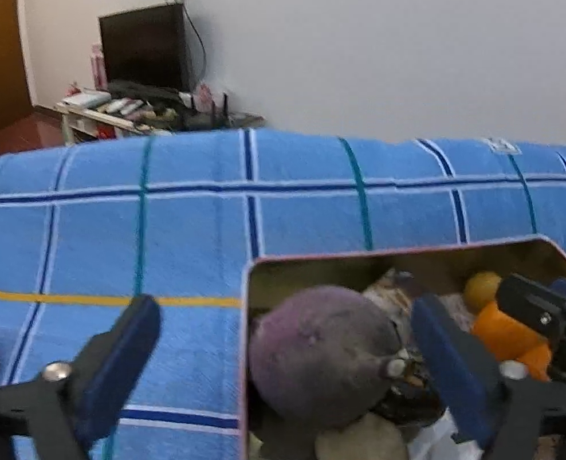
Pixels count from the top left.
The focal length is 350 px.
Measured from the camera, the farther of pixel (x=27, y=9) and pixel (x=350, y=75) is pixel (x=27, y=9).
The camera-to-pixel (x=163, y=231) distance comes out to 9 inches.
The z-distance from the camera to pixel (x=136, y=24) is 59 inches.
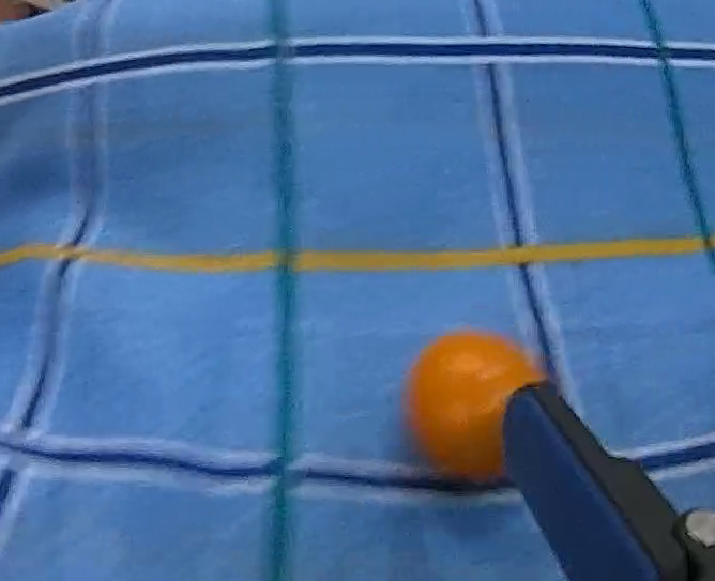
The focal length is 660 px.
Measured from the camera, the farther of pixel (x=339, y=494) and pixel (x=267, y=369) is pixel (x=267, y=369).
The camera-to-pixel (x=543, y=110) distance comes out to 9 inches.
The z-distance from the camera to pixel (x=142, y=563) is 6 inches.
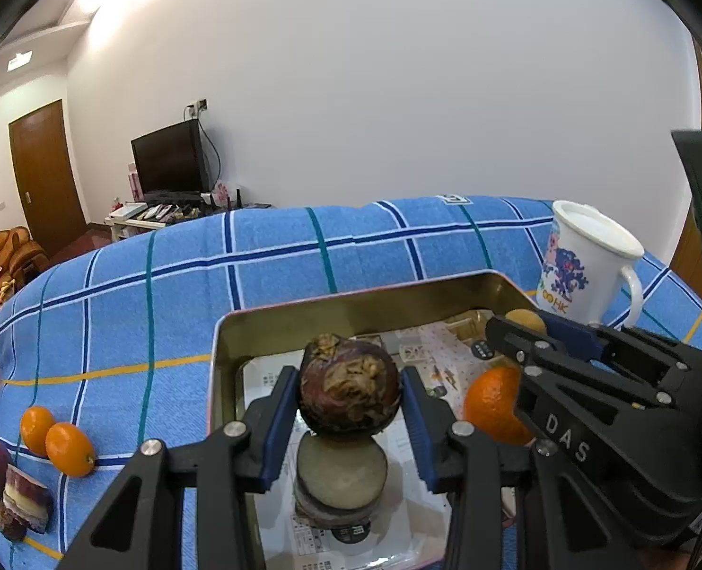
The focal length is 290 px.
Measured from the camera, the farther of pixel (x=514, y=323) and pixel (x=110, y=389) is pixel (x=110, y=389).
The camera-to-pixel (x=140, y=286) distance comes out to 8 inches.
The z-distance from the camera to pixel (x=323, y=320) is 7 inches.
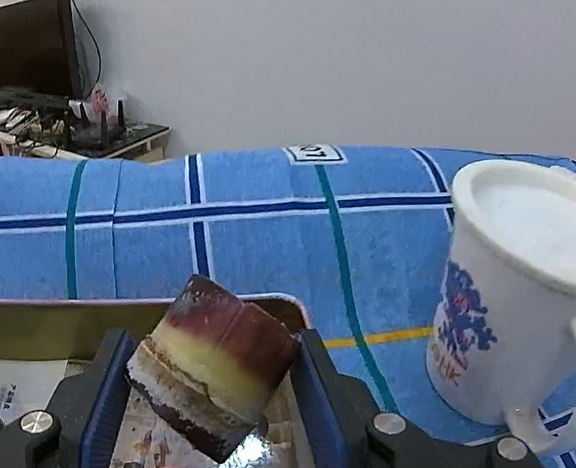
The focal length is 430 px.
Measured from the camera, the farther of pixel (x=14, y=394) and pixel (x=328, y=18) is pixel (x=328, y=18).
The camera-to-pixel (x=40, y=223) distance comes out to 9 inches.
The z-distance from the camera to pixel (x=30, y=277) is 8 inches.
